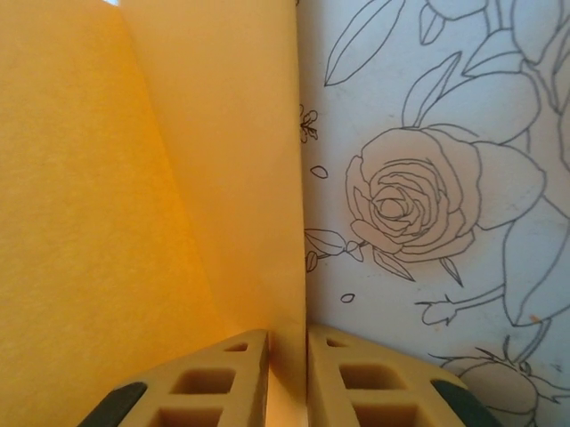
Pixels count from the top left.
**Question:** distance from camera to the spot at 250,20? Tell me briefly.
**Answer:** Close to 7.1 cm.

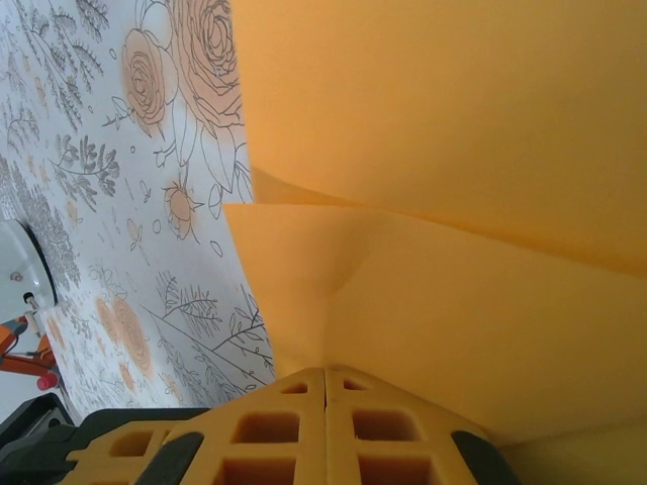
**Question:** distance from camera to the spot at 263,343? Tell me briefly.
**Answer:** Close to 11.2 cm.

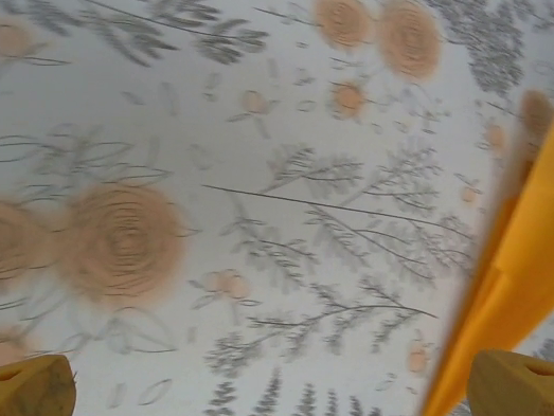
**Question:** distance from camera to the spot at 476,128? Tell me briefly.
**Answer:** Close to 23.8 cm.

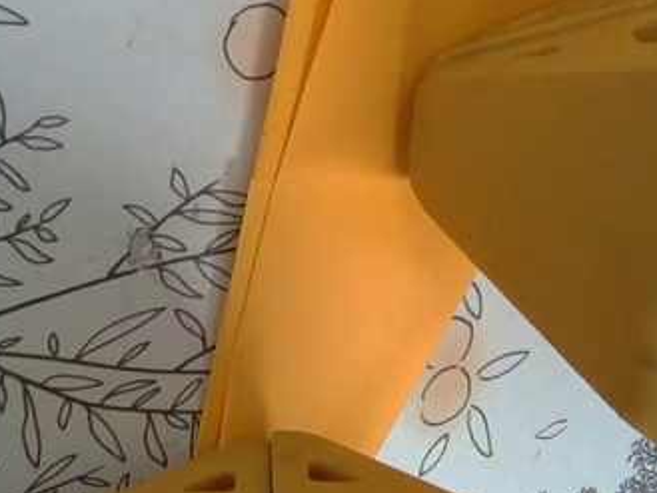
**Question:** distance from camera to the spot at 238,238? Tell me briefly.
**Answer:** Close to 8.6 cm.

